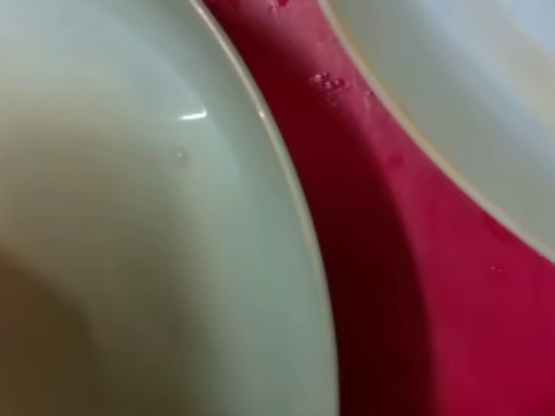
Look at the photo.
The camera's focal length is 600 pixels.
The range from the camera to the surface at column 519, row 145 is 8.6 centimeters.
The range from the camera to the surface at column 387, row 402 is 10.2 centimeters.
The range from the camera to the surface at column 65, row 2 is 11.4 centimeters.
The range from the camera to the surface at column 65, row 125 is 11.7 centimeters.
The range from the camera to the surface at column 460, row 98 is 8.6 centimeters.
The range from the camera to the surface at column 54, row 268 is 12.2 centimeters.
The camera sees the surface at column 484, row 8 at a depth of 9.0 centimeters.
